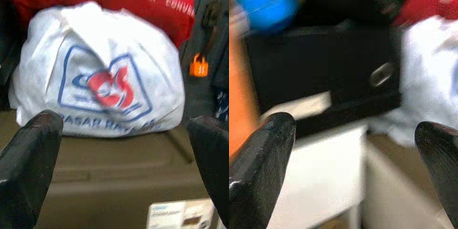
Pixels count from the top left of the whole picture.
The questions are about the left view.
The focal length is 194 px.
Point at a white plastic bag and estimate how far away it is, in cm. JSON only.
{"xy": [97, 76], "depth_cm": 28.6}
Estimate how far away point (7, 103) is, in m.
0.380
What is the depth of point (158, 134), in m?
0.346
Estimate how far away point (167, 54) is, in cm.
33.9
